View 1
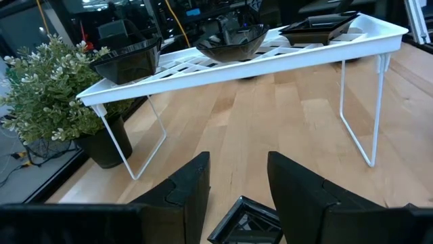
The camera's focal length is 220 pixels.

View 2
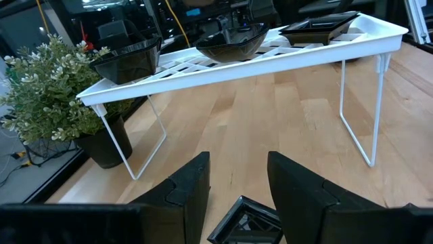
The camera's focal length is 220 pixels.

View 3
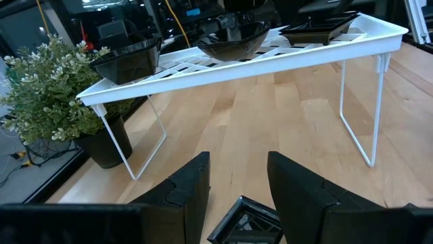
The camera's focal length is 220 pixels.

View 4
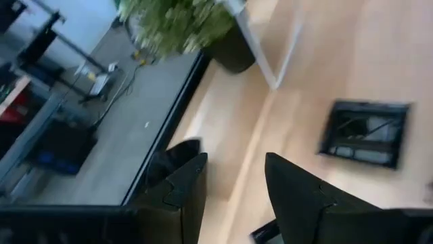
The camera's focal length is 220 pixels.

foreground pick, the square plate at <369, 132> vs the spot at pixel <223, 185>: The square plate at <369, 132>.
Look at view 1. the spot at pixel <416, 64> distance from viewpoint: 445 mm.
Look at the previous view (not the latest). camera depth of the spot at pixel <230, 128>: 416 mm.
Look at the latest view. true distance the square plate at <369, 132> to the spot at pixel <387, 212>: 197 mm.
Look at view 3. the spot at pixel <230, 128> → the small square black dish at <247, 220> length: 204 mm.
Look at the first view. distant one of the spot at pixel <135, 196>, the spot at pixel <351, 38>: The spot at pixel <135, 196>.
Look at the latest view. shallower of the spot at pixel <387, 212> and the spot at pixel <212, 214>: The spot at pixel <387, 212>.
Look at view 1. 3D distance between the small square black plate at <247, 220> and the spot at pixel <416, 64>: 486 mm.
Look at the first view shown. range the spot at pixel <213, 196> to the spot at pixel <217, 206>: 18 mm.
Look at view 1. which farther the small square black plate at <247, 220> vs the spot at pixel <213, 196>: The spot at pixel <213, 196>.
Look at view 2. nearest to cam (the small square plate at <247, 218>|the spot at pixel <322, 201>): The spot at pixel <322, 201>.
